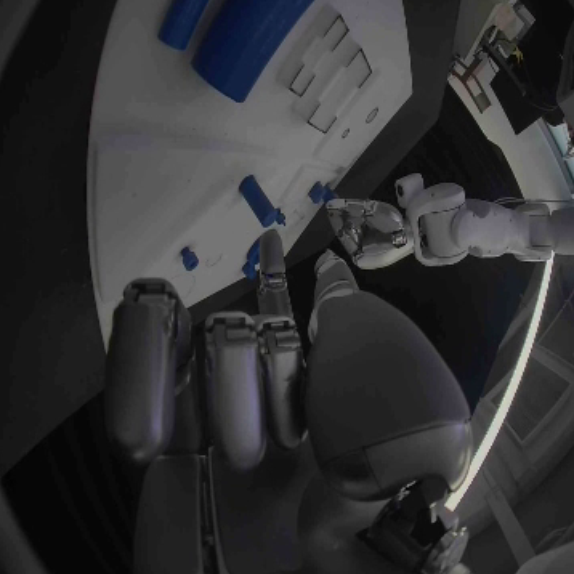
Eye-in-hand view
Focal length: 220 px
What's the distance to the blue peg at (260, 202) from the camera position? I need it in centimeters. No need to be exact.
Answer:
about 20 cm
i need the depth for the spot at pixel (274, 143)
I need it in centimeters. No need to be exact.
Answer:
about 20 cm
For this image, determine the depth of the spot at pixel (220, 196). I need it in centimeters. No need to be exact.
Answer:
about 20 cm
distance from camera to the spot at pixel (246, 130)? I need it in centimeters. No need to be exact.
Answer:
about 17 cm
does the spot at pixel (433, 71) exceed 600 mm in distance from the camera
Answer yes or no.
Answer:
no
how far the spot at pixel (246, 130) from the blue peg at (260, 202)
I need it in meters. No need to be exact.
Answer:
about 0.05 m
